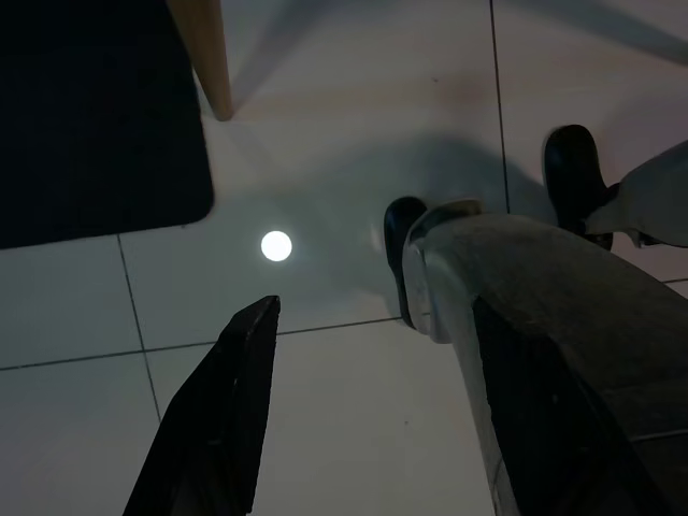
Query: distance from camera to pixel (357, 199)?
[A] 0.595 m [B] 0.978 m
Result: A
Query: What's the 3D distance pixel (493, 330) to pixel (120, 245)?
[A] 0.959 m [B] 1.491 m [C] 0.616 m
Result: C
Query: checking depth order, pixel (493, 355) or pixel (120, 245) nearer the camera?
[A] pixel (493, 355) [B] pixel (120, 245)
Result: A
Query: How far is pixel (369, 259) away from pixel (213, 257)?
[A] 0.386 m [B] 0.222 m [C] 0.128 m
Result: B
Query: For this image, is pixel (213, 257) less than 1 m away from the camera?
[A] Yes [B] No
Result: A
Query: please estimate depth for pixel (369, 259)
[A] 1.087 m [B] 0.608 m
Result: B
